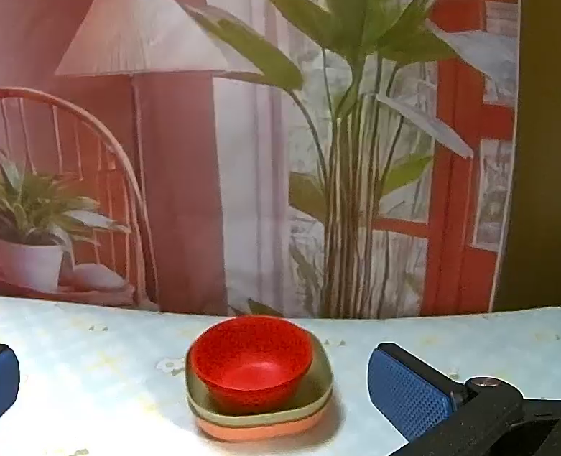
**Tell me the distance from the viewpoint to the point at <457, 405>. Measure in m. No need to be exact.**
0.09 m

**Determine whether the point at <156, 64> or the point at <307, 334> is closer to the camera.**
the point at <307, 334>

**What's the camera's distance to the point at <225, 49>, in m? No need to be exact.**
0.65 m

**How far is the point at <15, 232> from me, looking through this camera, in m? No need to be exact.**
0.81 m

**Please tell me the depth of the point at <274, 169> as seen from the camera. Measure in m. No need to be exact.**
0.71 m

